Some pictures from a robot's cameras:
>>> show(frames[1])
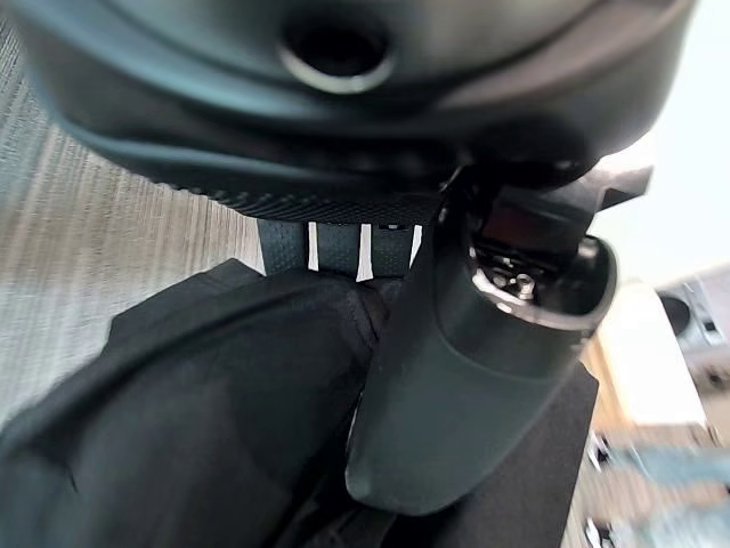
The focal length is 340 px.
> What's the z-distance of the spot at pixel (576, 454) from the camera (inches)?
Relative to the camera, the spot at pixel (576, 454) sits at a depth of 4.5 inches.
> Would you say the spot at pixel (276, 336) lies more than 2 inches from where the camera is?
yes
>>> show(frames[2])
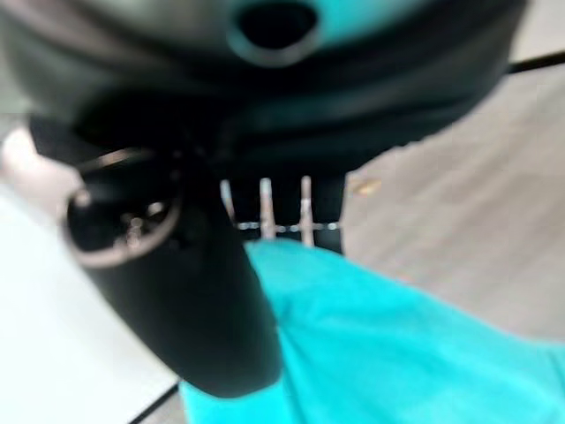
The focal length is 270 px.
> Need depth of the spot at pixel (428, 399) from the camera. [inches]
The spot at pixel (428, 399) sits 4.7 inches from the camera.
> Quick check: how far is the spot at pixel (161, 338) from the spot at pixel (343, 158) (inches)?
A straight line from the spot at pixel (161, 338) to the spot at pixel (343, 158) would be 2.8 inches long.
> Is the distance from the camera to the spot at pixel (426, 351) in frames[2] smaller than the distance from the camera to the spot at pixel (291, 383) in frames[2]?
no
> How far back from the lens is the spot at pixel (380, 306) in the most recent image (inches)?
The distance from the camera to the spot at pixel (380, 306) in the most recent image is 5.7 inches.
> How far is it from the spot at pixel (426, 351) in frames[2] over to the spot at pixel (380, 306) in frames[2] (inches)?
The distance from the spot at pixel (426, 351) in frames[2] to the spot at pixel (380, 306) in frames[2] is 1.6 inches.
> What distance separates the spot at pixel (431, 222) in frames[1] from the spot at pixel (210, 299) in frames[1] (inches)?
The spot at pixel (431, 222) in frames[1] and the spot at pixel (210, 299) in frames[1] are 3.7 inches apart.
